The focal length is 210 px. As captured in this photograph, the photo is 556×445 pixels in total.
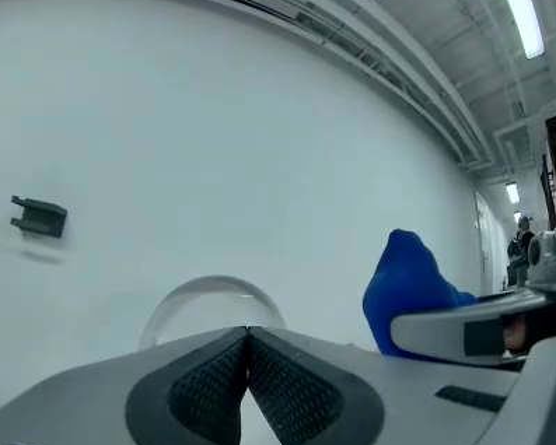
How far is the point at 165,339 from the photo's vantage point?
0.403 m

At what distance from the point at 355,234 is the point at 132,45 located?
1605mm

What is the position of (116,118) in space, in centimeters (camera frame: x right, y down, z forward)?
(-65.3, -44.6, 67.2)

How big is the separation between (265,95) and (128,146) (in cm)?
77.2

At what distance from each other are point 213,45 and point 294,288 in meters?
1.408

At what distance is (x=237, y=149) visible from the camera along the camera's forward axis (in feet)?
3.046

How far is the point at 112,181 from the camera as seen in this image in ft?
2.090

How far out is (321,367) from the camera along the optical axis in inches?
2.75

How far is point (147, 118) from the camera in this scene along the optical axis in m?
0.741

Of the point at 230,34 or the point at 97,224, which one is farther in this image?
the point at 230,34

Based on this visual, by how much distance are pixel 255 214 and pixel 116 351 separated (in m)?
0.774

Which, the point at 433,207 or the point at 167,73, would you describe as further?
the point at 433,207

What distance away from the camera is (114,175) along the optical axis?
642 mm

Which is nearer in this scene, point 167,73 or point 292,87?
point 167,73

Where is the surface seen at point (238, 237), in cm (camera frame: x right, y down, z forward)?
(-16.1, 6.1, 85.6)

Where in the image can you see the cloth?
(413,288)

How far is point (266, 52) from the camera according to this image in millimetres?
1171

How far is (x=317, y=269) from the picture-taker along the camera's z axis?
103.3 centimetres
